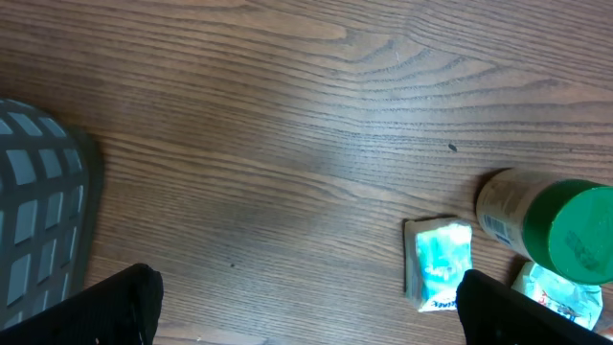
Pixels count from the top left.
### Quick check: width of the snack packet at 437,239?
Around 5.2cm across.

